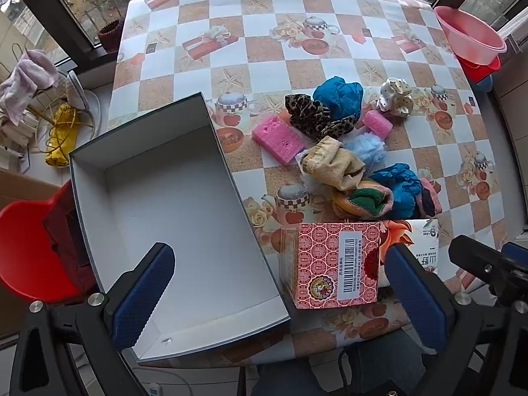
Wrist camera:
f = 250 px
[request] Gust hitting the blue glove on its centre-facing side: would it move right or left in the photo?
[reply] Right.
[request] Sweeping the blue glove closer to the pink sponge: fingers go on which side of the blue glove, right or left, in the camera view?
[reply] Right.
